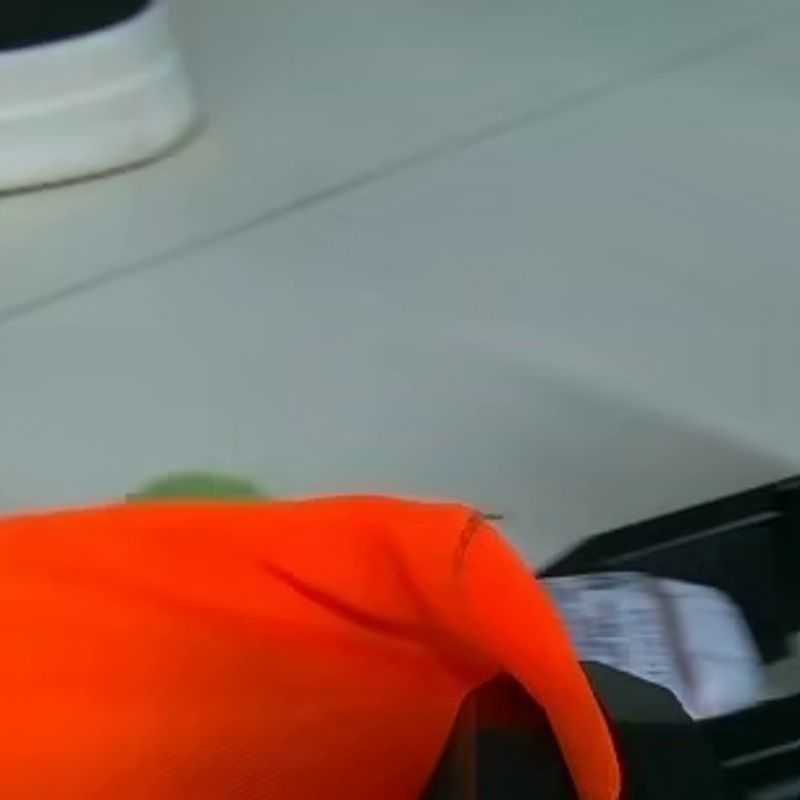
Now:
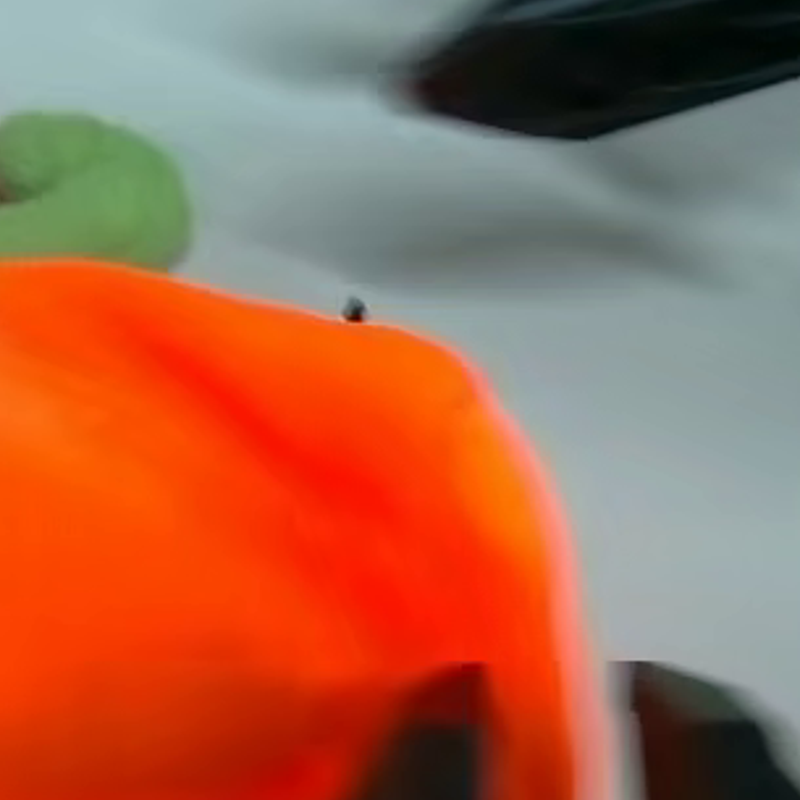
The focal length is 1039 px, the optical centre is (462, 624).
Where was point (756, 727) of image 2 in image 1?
on the gripper
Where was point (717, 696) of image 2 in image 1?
on the gripper
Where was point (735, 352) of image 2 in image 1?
out of view
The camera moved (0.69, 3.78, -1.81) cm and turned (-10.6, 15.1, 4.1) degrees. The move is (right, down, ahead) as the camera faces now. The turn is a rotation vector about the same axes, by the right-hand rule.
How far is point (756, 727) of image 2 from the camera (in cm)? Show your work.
In image 1: it moves with the camera, so can't triangulate
Estimated depth ≈ 8.4 cm
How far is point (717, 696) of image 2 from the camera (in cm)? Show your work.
In image 1: it moves with the camera, so can't triangulate
Estimated depth ≈ 8.9 cm
